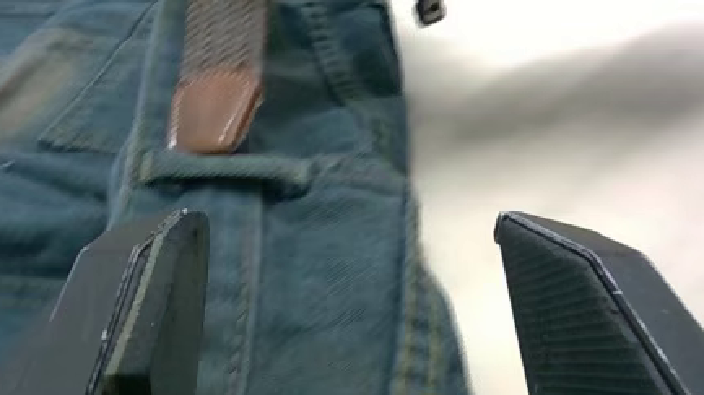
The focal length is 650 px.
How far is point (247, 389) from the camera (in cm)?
15.9
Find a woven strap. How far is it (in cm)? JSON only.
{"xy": [226, 18], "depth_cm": 24.1}
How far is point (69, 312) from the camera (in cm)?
6.3
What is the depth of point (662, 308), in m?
0.065
